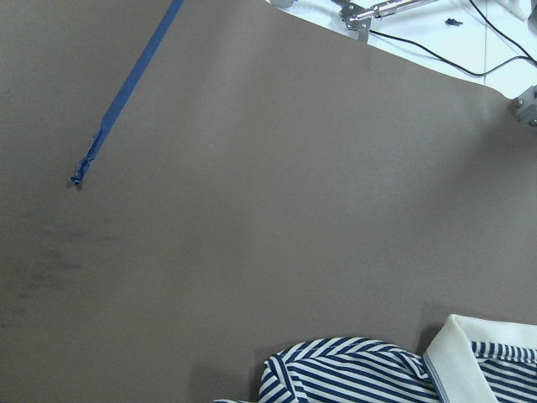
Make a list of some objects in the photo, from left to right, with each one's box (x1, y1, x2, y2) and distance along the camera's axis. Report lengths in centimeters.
- blue tape strip: [70, 0, 184, 185], 31.8 cm
- striped cloth: [258, 338, 537, 403], 27.0 cm

